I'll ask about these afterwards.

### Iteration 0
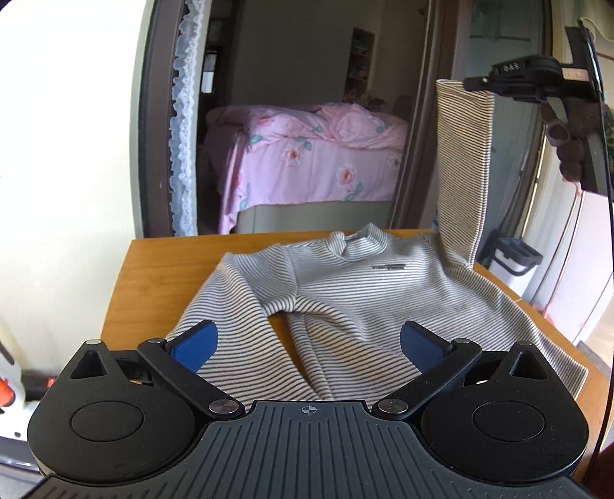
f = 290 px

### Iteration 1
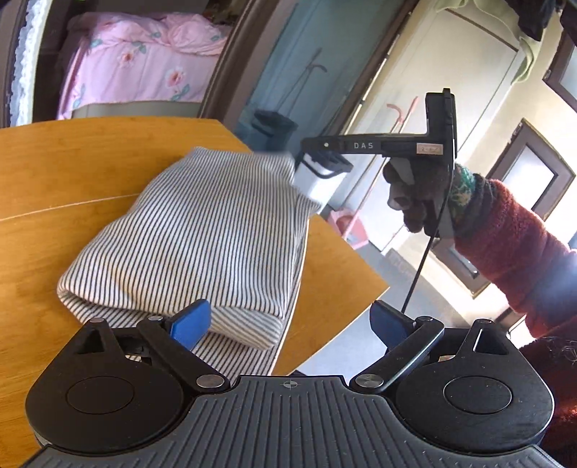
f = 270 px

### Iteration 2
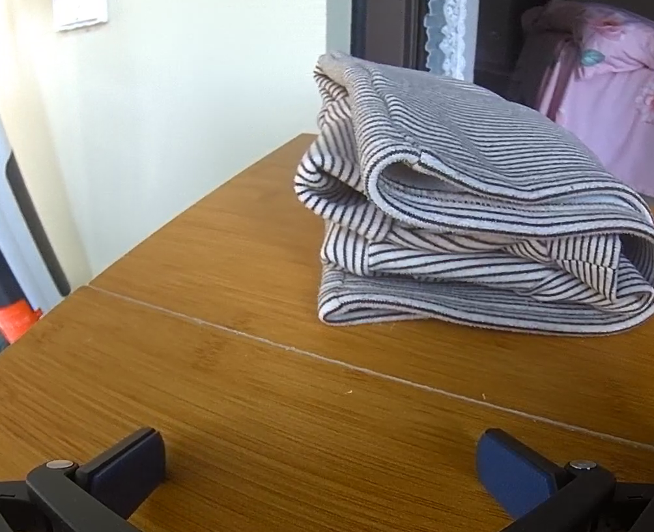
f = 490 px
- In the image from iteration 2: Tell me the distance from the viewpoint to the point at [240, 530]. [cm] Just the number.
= 12.8
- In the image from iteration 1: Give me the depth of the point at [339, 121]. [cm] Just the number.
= 148.2
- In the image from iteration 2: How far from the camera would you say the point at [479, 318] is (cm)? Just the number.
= 19.6
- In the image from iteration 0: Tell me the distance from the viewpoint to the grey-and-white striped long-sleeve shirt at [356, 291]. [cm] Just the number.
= 30.6
